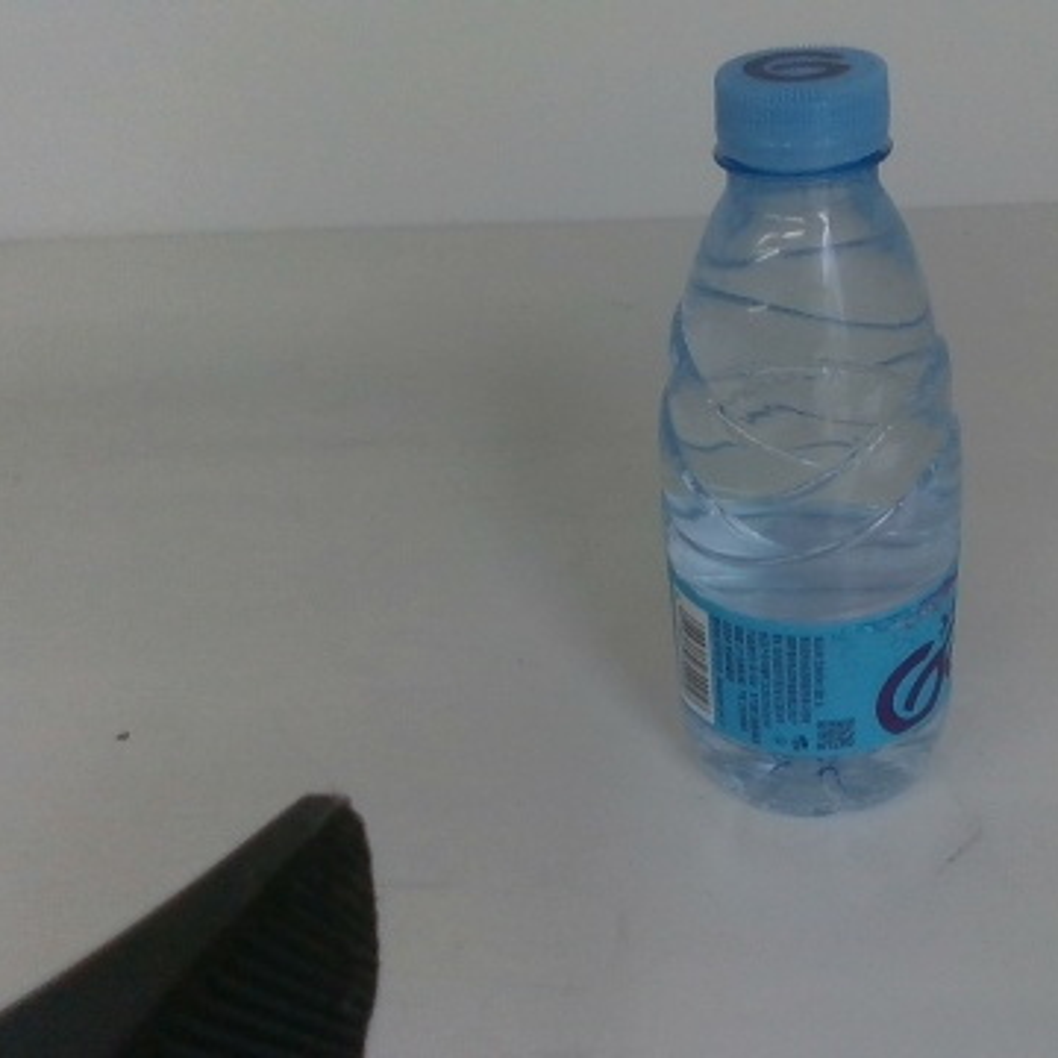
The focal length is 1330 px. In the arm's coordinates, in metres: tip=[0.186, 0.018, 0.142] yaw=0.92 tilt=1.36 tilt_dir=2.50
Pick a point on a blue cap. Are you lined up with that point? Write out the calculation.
Blue cap: pixel (800, 98)
Where the gripper would land if lowered vertically: below the picture
Gap right in the picture ≈ 0.012 m
Gap up in the picture ≈ 0.145 m
Picture right, in the arm's axes = (cos(yaw), sin(yaw)) = (cos(0.92), sin(0.92)) = (0.606, 0.796)
Picture up, in the arm's axes = (-sin(yaw), cos(yaw)) = (-0.796, 0.606)
Move = gap right · picture right + gap up · picture up = 0.012 · (0.606, 0.796) + 0.145 · (-0.796, 0.606) = (-0.108, 0.097) m
Target = tip + move = (0.186, 0.018) + (-0.108, 0.097) = (0.078, 0.115) m
Distance to move = √((-0.108)² + 0.097²) = 0.145 m
Lined up (within 0.02 m)? 0.145 ≥ 0.02, so no
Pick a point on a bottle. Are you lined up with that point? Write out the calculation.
Bottle: pixel (806, 412)
Where the gripper would land if lowered vertically: below the picture
Gap right in the picture ≈ 0.012 m
Gap up in the picture ≈ 0.140 m
Picture right, in the arm's axes = (cos(yaw), sin(yaw)) = (cos(0.92), sin(0.92)) = (0.606, 0.796)
Picture up, in the arm's axes = (-sin(yaw), cos(yaw)) = (-0.796, 0.606)
Move = gap right · picture right + gap up · picture up = 0.012 · (0.606, 0.796) + 0.140 · (-0.796, 0.606) = (-0.104, 0.094) m
Target = tip + move = (0.186, 0.018) + (-0.104, 0.094) = (0.082, 0.112) m
Distance to move = √((-0.104)² + 0.094²) = 0.140 m
Lined up (within 0.02 m)? 0.140 ≥ 0.02, so no
